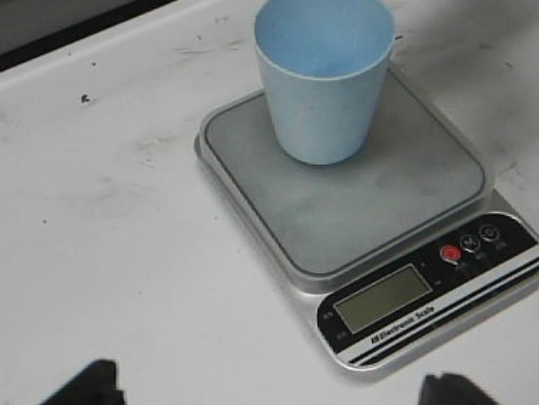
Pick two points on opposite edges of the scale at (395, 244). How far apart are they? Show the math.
Physical size ≈ 14.3 cm
Edge pixels: (274, 264), (465, 140)
Size in the image = sqrt((465 - 274)^2 + (264 - 140)^2) = 228 px
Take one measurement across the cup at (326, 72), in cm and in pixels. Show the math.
Physical size ≈ 6.4 cm
Edge pixels: (260, 72), (385, 72)
Size in the image = 385 - 260 = 125 px
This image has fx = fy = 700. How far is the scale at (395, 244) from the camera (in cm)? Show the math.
Depth = focal length * physical size / size in the image = 700 * 14.3 / 228 = 43.9 cm
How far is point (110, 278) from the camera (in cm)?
43.2
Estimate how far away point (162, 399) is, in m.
0.390
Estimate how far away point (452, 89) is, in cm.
50.8
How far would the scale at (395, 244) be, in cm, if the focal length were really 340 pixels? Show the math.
Depth = focal length * physical size / size in the image = 340 * 14.3 / 228 = 21.3 cm
